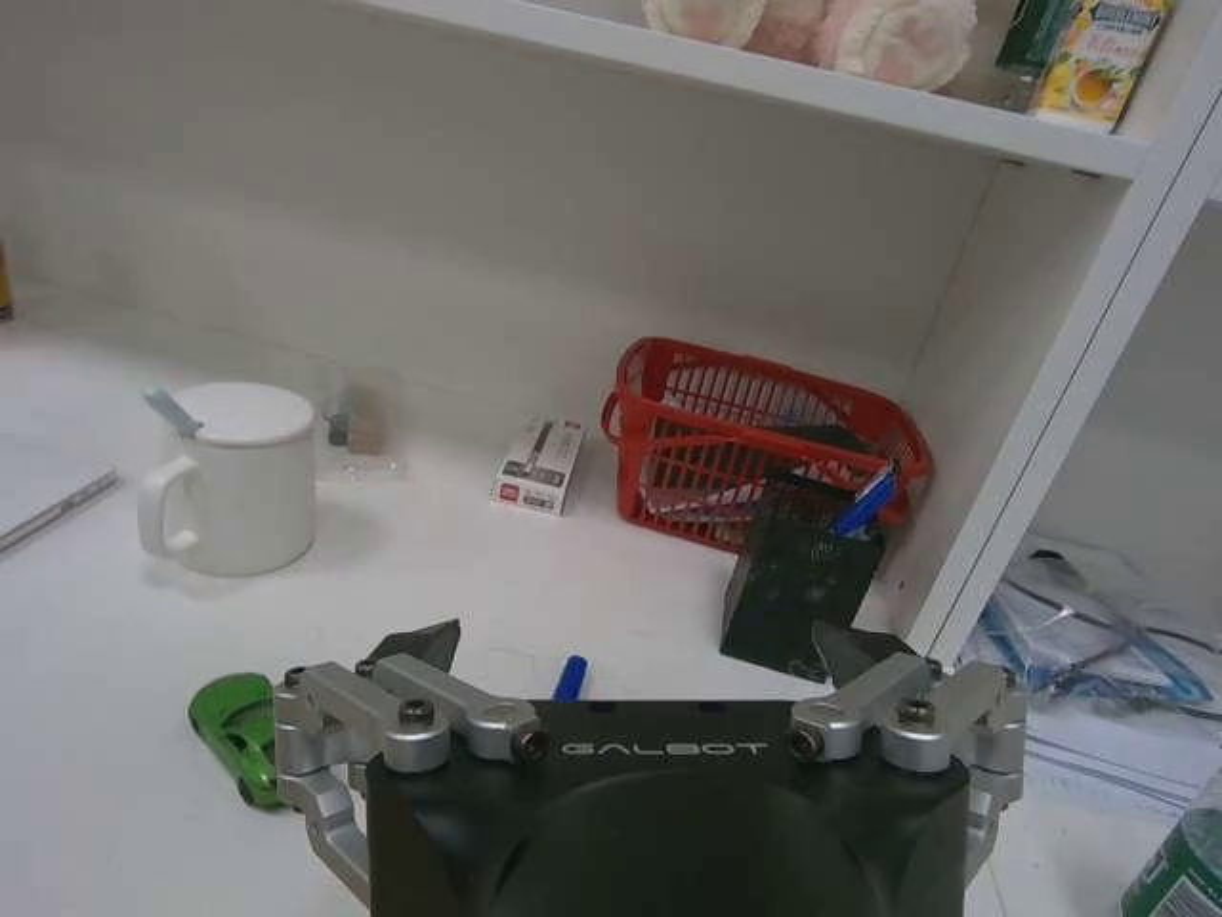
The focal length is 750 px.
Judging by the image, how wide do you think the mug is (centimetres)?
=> 9.5
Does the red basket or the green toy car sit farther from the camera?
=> red basket
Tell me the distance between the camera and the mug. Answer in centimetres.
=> 43.3
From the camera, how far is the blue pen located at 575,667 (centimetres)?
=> 43.7
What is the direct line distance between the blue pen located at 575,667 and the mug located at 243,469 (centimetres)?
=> 22.6
